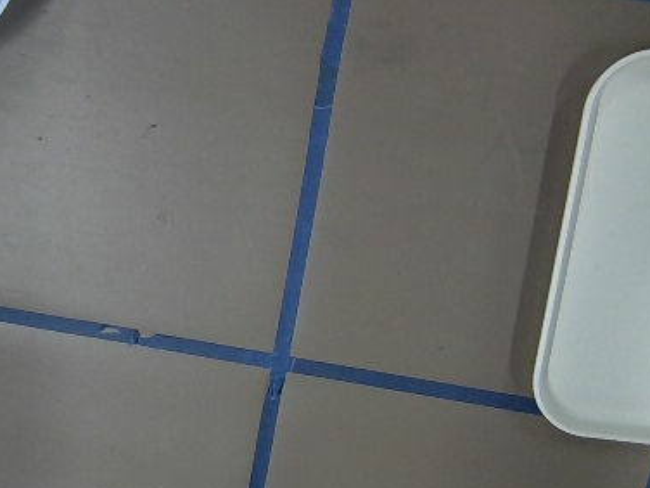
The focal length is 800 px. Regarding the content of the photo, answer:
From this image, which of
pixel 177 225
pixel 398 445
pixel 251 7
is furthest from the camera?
pixel 398 445

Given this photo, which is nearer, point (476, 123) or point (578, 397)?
point (476, 123)

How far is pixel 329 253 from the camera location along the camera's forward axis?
0.468 meters

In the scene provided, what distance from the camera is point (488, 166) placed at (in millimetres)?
453

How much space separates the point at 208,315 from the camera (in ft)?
1.573

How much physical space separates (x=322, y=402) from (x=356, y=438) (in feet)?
0.105

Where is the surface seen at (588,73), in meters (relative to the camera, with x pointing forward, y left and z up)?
(0.440, -0.140, 0.091)

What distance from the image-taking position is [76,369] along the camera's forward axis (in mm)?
491

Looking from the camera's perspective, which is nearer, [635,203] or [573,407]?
[635,203]

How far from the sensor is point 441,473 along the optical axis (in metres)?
0.500

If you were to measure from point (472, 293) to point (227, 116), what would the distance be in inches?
6.82

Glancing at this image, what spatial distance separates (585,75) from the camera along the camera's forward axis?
0.440 m

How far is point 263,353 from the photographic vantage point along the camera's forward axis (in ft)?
1.589

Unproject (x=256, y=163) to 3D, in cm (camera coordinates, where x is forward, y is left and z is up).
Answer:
(45.6, 3.9, 4.6)

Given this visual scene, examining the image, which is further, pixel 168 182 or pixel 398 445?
pixel 398 445

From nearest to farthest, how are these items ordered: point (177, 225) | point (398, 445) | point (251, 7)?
point (251, 7), point (177, 225), point (398, 445)

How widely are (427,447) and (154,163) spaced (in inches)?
9.36

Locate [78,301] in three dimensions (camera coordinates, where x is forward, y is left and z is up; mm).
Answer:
(480, 149, -35)

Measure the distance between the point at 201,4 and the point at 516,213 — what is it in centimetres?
20.9

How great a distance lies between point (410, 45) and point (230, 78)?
99mm

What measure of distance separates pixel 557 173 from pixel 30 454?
36.6cm

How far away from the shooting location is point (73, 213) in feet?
1.530

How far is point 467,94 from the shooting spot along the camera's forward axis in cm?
44.4
